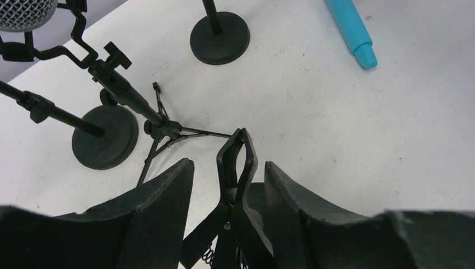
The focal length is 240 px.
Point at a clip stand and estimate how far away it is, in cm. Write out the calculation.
Position in the image: (220, 37)
Edge pixels: (194, 26), (247, 45)
Size in the image = √((247 - 194)² + (45 - 26)²) = 56 px
True size ≈ 10.6 cm
Depth = focal length × true size / size in the image = 240 × 10.6 / 56 = 45.4 cm
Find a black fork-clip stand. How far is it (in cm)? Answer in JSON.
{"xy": [233, 222], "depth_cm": 12.3}
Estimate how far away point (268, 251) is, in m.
0.118
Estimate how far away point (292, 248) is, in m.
0.071
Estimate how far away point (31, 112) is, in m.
0.273
